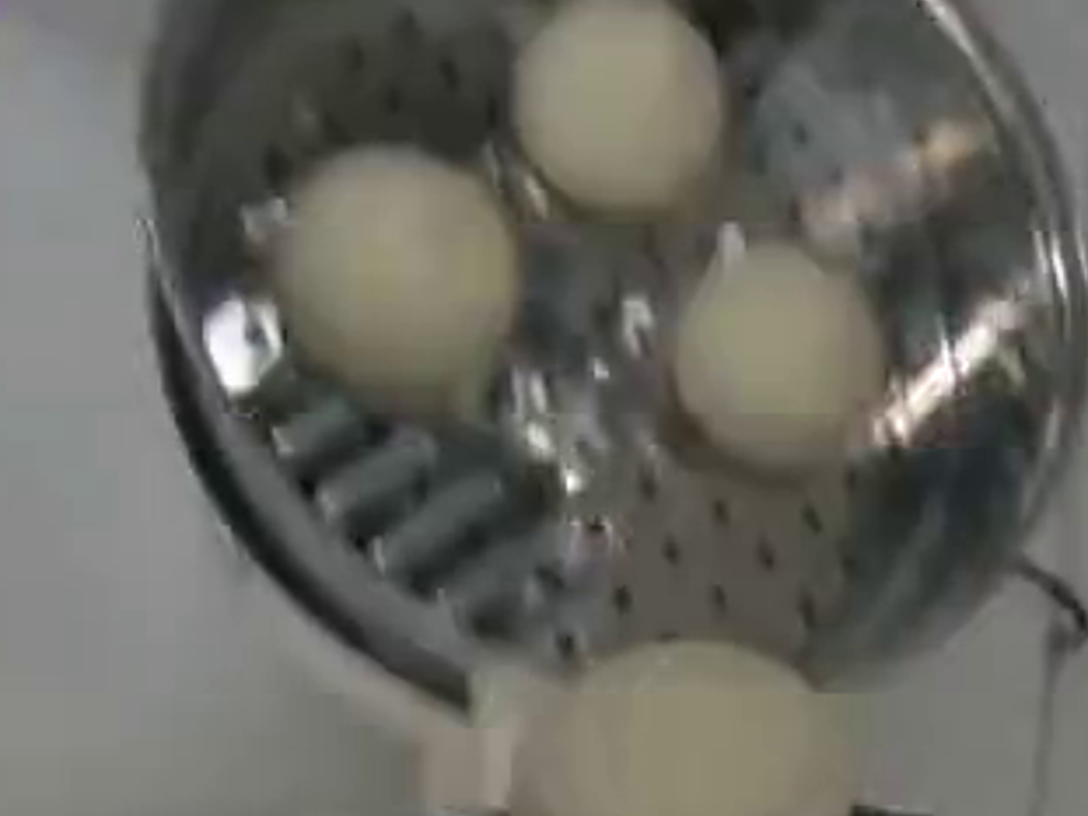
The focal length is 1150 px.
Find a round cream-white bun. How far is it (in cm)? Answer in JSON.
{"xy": [400, 257], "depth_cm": 33.3}
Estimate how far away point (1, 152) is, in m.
0.50
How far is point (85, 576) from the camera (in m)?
0.46
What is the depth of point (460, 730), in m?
0.35
